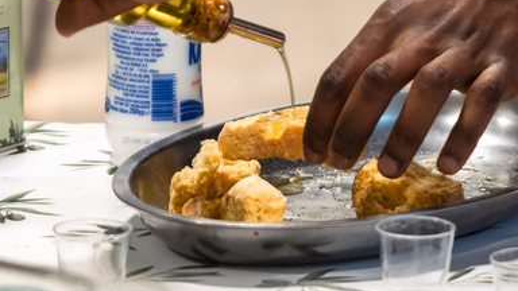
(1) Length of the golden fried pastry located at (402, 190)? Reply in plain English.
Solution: That's around 7.3 centimeters.
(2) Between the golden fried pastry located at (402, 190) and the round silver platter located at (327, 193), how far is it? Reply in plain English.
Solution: About 9.4 centimeters, straight-line.
